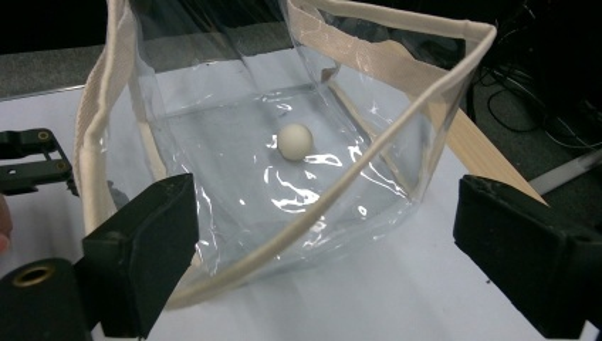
Prompt: Which is it in the photo: is the smooth cream ball to the left or to the right of the bag at (169, 124)?
A) left
B) right
Response: B) right

Prompt: For grasp planning: is the width of the smooth cream ball more than 8 cm?
A) Yes
B) No
Response: B) No

